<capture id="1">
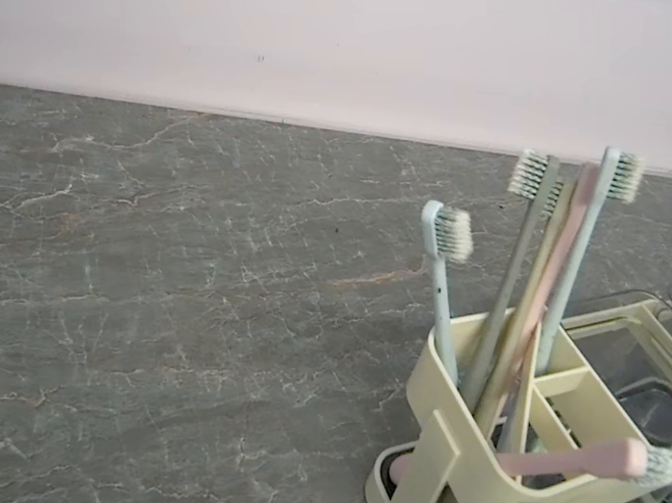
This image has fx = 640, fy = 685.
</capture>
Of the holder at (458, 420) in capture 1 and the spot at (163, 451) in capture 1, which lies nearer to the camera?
The holder at (458, 420) in capture 1.
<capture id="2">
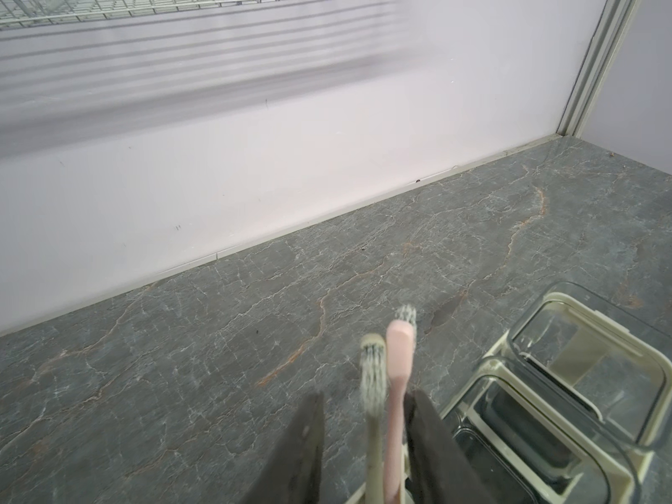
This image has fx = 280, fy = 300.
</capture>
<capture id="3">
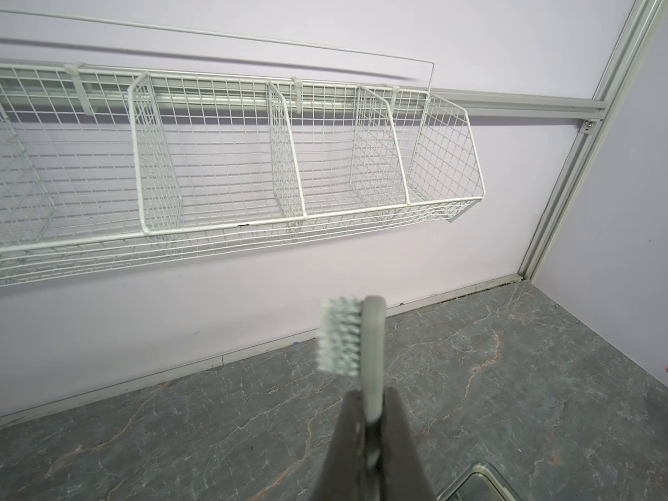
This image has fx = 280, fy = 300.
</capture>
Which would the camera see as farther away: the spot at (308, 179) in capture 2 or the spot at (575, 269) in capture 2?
The spot at (308, 179) in capture 2.
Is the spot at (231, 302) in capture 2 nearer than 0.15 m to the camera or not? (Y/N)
N.
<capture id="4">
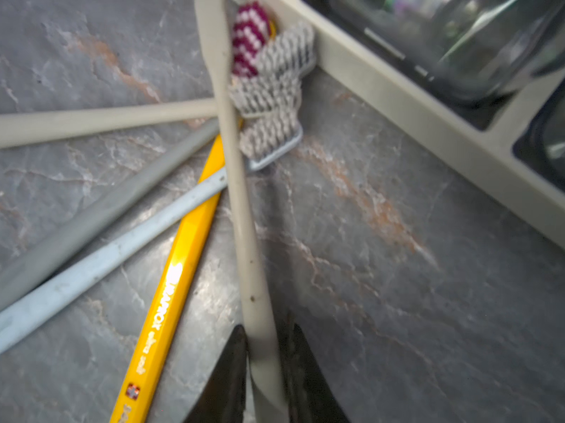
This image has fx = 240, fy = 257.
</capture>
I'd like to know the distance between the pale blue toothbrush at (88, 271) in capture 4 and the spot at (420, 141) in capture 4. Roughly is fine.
0.14 m.
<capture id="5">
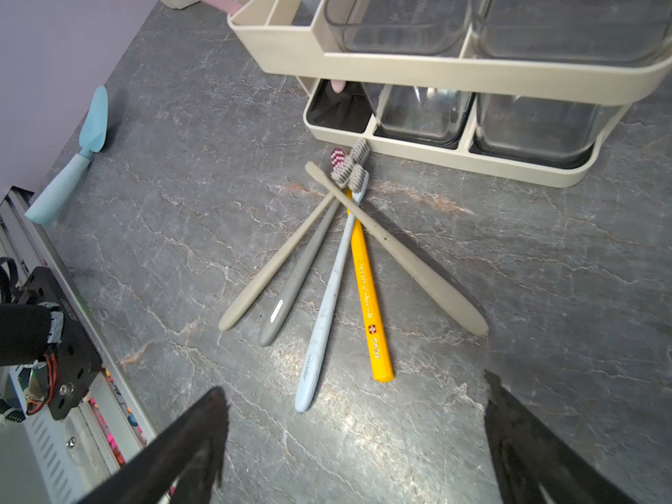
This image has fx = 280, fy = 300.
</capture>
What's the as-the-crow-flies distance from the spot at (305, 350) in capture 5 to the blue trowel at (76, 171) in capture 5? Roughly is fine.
0.43 m.
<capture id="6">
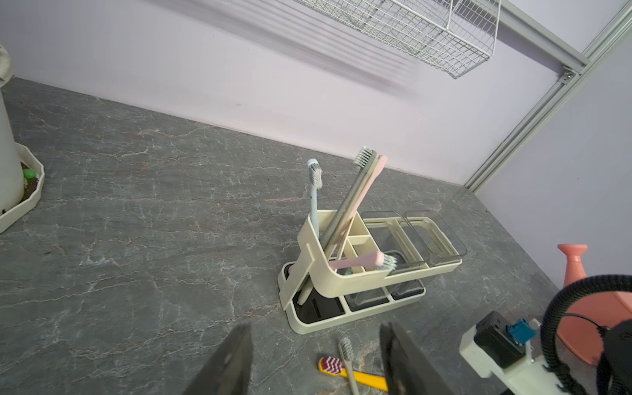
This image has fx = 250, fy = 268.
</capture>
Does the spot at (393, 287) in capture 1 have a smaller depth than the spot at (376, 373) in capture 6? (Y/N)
N.
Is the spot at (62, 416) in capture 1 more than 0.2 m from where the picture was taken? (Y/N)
Y.
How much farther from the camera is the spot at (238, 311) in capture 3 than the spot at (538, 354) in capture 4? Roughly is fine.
0.40 m.
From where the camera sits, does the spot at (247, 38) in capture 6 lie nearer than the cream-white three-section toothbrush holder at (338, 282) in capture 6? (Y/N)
N.
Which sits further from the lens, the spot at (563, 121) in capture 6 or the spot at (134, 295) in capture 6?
The spot at (563, 121) in capture 6.
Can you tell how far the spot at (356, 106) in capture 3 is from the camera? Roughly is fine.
0.35 m.
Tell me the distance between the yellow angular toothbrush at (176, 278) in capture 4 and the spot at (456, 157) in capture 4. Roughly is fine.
0.11 m.
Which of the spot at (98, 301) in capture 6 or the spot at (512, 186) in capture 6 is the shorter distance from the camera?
The spot at (98, 301) in capture 6.
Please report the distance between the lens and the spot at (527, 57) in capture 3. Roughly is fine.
0.42 m.
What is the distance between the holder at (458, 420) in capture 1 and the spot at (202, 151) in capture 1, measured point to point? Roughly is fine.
0.34 m.
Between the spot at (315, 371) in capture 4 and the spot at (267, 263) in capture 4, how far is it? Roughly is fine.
0.04 m.
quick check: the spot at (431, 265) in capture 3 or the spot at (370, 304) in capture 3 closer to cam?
The spot at (370, 304) in capture 3.
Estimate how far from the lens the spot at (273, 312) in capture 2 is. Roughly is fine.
0.33 m.
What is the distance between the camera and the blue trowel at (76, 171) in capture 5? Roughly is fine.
0.42 m.
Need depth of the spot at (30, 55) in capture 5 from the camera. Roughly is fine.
0.44 m.
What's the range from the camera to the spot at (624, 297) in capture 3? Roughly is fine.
0.53 m.
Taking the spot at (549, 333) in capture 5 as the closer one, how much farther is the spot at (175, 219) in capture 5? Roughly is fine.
0.16 m.
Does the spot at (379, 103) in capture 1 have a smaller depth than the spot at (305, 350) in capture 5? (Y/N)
N.
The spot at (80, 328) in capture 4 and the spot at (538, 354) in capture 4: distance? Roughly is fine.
0.19 m.
